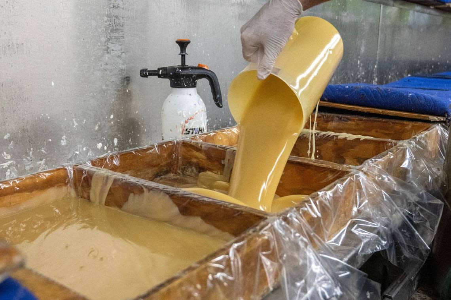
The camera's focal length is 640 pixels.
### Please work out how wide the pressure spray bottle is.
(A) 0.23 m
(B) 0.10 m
(A)

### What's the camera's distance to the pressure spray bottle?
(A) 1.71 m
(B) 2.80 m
(A)

